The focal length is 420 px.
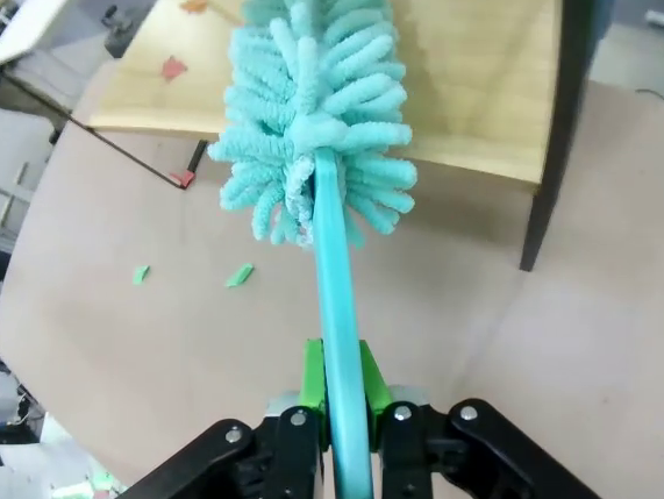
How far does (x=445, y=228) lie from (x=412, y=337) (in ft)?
0.336

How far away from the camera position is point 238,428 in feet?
0.345

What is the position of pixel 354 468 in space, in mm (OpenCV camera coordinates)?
(6, 61, 105)

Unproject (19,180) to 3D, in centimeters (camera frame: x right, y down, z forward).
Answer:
(-220.1, -49.3, 233.6)

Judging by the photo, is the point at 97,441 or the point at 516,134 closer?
the point at 516,134

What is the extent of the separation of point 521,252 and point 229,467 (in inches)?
12.32

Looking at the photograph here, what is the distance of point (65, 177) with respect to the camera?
0.614 m

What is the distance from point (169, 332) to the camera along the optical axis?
445 millimetres

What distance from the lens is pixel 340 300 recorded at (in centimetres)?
12.4

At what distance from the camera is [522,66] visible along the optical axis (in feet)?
0.685

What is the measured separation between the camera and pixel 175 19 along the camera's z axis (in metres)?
0.344

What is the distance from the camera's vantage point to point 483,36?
223mm

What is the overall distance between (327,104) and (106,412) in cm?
48.7

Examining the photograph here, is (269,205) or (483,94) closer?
(269,205)

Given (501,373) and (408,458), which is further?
(501,373)

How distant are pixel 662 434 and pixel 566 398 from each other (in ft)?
0.335

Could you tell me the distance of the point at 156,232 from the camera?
49.2 cm
